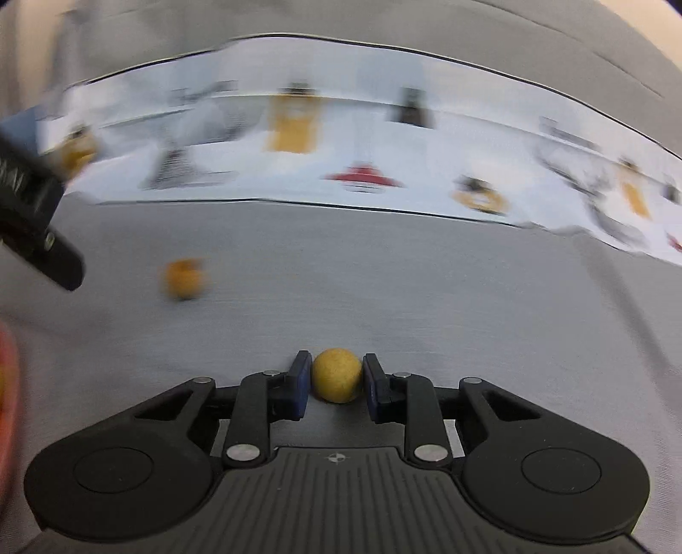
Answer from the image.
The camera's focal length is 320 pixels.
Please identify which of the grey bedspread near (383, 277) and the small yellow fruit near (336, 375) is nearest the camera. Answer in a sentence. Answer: The small yellow fruit is the nearer one.
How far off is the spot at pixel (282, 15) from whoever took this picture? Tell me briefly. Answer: About 32 centimetres.
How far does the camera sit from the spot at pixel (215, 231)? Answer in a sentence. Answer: It's 26 centimetres away.
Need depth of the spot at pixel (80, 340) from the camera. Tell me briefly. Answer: About 16 centimetres from the camera.
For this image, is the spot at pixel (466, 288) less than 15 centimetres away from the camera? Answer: No.
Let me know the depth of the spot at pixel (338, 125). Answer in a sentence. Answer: I'd estimate 41 centimetres.
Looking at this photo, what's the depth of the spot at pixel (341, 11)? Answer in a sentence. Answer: The spot at pixel (341, 11) sits about 32 centimetres away.
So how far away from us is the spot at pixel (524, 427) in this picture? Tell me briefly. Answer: About 6 centimetres from the camera.
